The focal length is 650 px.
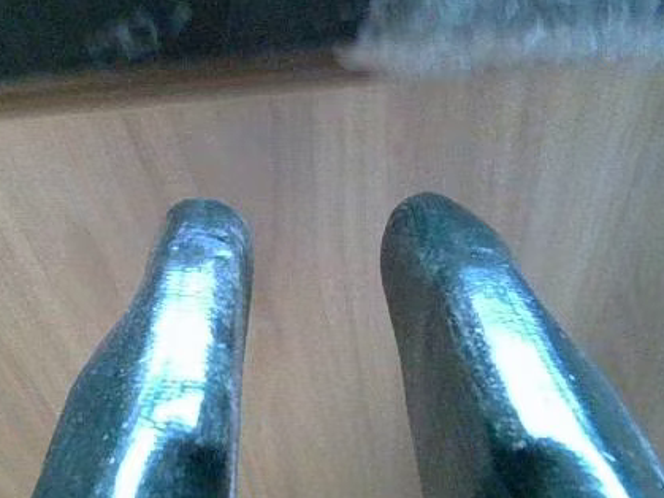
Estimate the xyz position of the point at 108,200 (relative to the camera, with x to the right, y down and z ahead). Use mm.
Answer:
(-92, -20, 255)

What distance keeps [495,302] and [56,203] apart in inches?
9.11

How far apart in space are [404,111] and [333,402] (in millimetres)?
186

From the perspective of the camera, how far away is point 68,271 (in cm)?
28.7

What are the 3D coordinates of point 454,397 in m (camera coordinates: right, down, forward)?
(0.012, 0.014, 0.066)

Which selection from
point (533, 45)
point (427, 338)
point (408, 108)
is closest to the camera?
point (427, 338)

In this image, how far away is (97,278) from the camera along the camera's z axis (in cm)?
28.9

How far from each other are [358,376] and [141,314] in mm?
280

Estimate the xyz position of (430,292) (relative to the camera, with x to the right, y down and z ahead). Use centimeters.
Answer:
(1.1, 0.5, 7.4)

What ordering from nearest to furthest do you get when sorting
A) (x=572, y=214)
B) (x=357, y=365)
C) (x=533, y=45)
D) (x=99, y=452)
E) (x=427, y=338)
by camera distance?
(x=99, y=452) → (x=427, y=338) → (x=533, y=45) → (x=572, y=214) → (x=357, y=365)

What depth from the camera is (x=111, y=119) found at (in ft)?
0.740

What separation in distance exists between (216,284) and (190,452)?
20 millimetres

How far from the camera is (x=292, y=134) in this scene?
0.231 meters

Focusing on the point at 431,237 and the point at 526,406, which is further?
the point at 431,237

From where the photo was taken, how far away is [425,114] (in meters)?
0.222

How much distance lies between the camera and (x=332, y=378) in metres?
0.337

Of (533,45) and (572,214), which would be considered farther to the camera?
(572,214)

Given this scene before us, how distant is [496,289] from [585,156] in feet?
0.616

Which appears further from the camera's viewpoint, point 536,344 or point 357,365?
point 357,365

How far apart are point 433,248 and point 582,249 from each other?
21.5 cm

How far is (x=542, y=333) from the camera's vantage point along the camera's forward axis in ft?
0.214

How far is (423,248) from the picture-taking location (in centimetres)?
7.9

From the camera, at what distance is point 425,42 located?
18.6 cm
